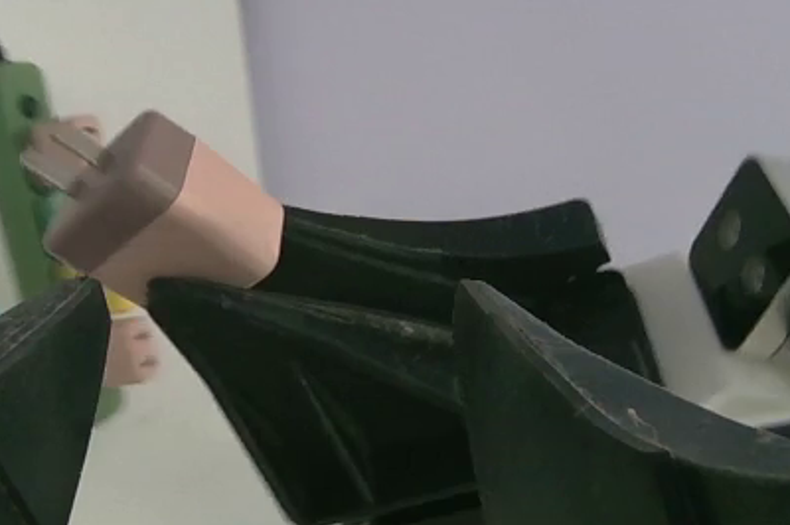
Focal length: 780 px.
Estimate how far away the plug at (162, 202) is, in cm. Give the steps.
Real size ≈ 4.9 cm
Endpoints: (55, 219), (260, 188)
Apparent size = √((260 - 55)² + (219 - 188)²) = 207 px
Distance = focal length · real size / apparent size = 780 · 4.9 / 207 = 18.5 cm
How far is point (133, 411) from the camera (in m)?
0.596
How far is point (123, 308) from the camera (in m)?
0.496
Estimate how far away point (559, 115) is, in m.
0.818
